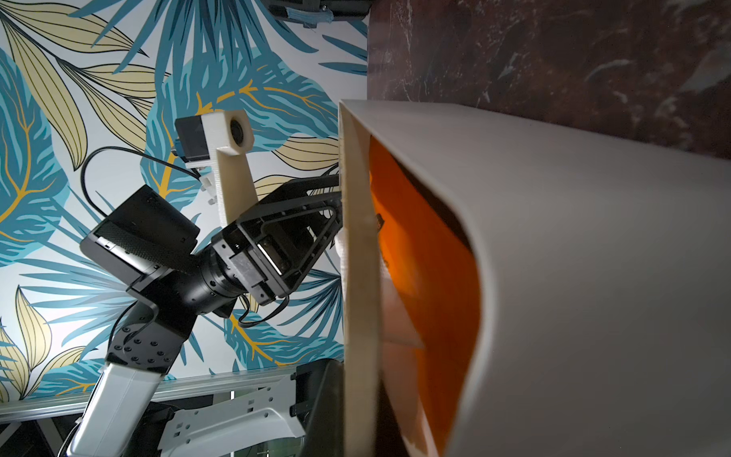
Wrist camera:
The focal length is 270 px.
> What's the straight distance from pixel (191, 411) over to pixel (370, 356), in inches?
approx. 18.8 in
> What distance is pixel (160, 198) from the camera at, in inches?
approx. 9.2 in
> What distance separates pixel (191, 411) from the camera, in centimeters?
approx. 39.8 cm
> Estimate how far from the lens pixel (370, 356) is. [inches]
approx. 2.7 in
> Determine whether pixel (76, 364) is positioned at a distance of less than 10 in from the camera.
no
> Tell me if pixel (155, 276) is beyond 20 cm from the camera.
yes
